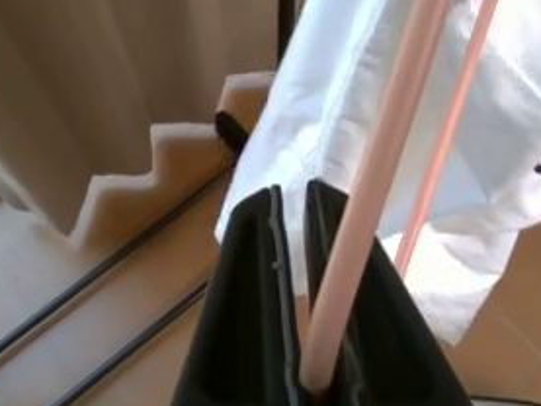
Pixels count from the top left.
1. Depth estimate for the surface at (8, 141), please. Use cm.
99.3 cm
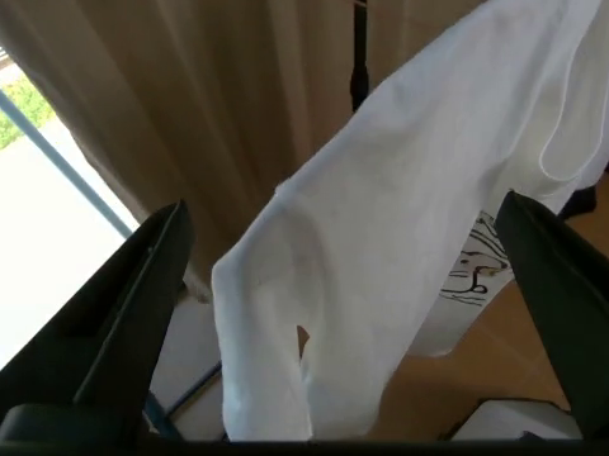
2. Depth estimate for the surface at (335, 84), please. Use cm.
107.2 cm
